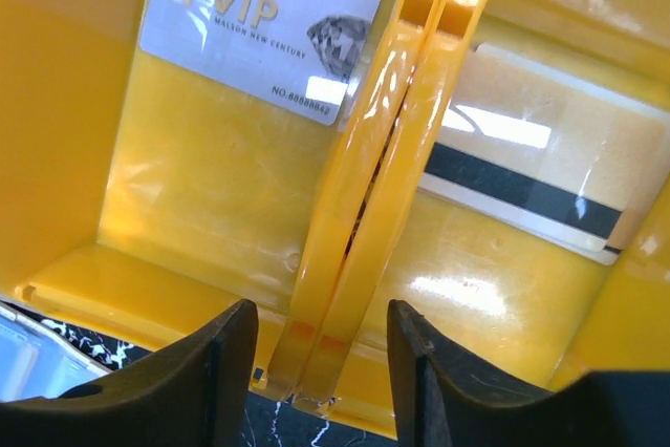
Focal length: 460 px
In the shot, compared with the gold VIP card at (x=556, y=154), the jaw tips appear lower.
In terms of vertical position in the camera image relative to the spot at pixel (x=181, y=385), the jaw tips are further up.
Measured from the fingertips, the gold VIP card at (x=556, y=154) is 0.115 meters away.
